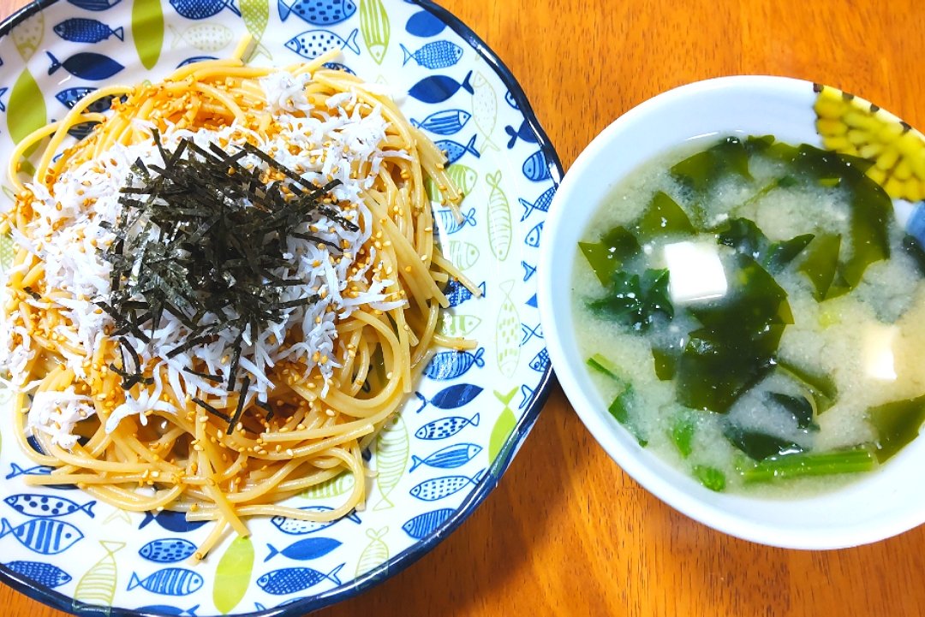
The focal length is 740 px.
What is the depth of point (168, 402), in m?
0.21
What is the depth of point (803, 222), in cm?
18.1
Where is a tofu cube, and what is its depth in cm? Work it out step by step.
Pixel: (695, 271)
Edge pixels: (677, 242), (712, 298)
Size in the image = √((712 - 677)² + (298 - 242)²) = 66 px
True size ≈ 1.6 cm
Depth = focal length × true size / size in the image = 740 × 1.6 / 66 = 17.9 cm
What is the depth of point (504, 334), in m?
0.21
